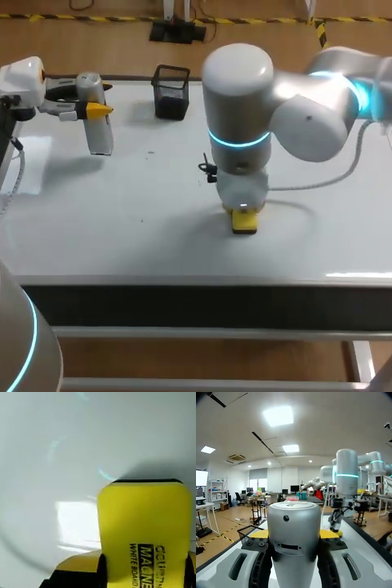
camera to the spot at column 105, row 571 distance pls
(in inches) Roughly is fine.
4
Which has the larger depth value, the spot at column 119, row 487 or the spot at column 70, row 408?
spot at column 70, row 408
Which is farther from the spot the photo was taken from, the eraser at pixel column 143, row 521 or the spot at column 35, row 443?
spot at column 35, row 443
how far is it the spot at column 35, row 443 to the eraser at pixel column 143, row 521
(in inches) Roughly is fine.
4
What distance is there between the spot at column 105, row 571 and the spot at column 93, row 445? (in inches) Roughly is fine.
3
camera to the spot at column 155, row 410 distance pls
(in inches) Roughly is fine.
4
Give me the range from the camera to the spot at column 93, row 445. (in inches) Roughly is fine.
5
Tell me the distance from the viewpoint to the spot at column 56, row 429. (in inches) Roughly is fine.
5
